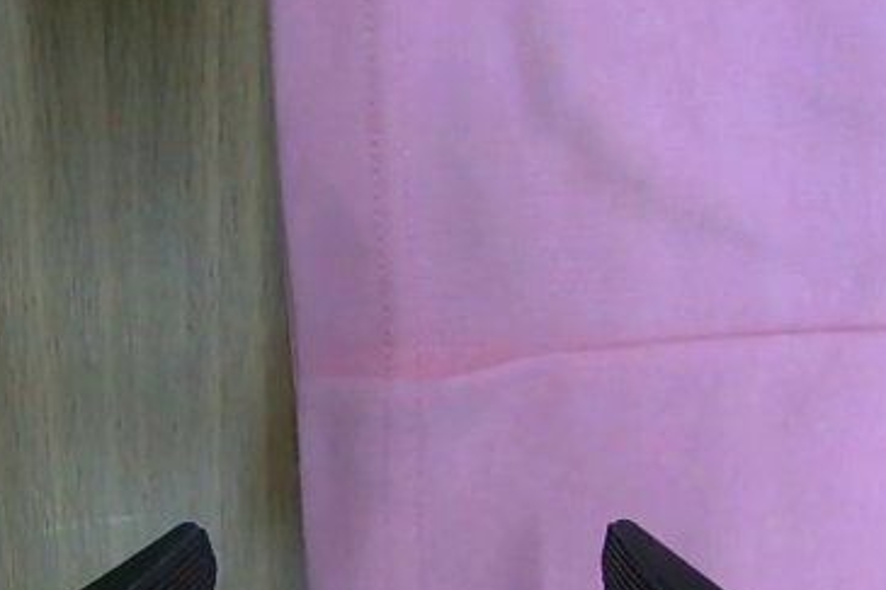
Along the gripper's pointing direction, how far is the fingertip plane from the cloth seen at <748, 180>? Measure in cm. About 6.7 cm along the axis.
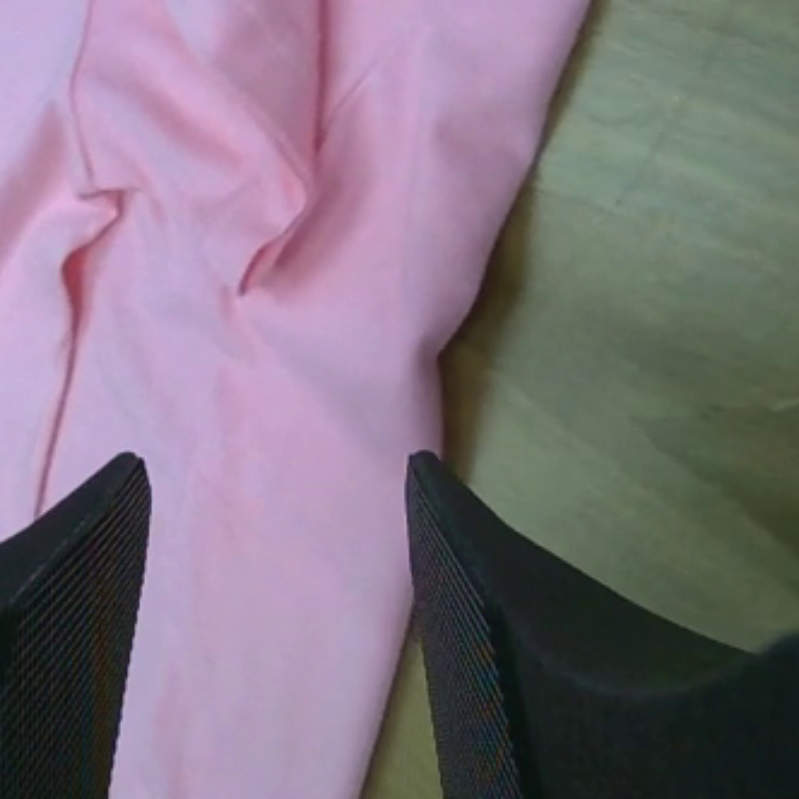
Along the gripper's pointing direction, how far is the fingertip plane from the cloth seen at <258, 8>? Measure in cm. About 13.9 cm along the axis.
